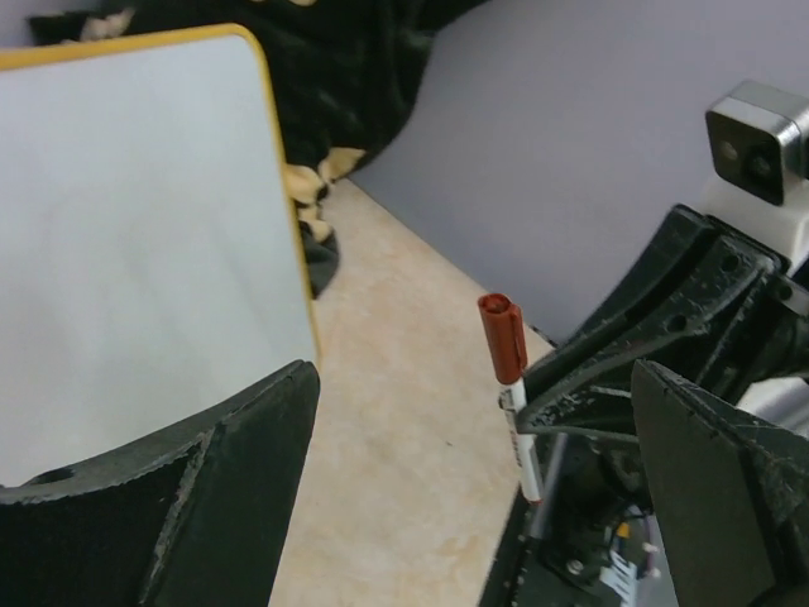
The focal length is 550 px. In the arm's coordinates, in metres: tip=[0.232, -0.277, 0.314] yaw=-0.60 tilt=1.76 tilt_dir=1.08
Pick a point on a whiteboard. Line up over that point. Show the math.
Whiteboard: at (118, 296)
Spot straight below the gripper: below the image
Error right in the image ≈ -0.122 m
Error up in the image ≈ 0.102 m
Image right, in the arm's axes = (cos(yaw), sin(yaw)) = (cos(-0.60), sin(-0.60)) = (0.825, -0.565)
Image up, in the arm's axes = (-sin(yaw), cos(yaw)) = (0.565, 0.825)
Move = error right × image right + error up × image up = -0.122 × (0.825, -0.565) + 0.102 × (0.565, 0.825) = (-0.043, 0.153) m
Goal = tip + move = (0.232, -0.277) + (-0.043, 0.153) = (0.189, -0.124) m
Length of the move = √((-0.043)² + 0.153²) = 0.159 m
Lined up before the move (within 0.02 m)? 0.159 ≥ 0.02, so no
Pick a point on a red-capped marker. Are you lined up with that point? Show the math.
Red-capped marker: at (501, 315)
Spot straight below the gripper: below the image
Error right in the image ≈ 0.017 m
Error up in the image ≈ 0.044 m
Image right, in the arm's axes = (cos(yaw), sin(yaw)) = (cos(-0.60), sin(-0.60)) = (0.825, -0.565)
Image up, in the arm's axes = (-sin(yaw), cos(yaw)) = (0.565, 0.825)
Move = error right × image right + error up × image up = 0.017 × (0.825, -0.565) + 0.044 × (0.565, 0.825) = (0.039, 0.027) m
Goal = tip + move = (0.232, -0.277) + (0.039, 0.027) = (0.271, -0.250) m
Length of the move = √(0.039² + 0.027²) = 0.047 m
Lined up (within 0.02 m)? 0.047 ≥ 0.02, so no
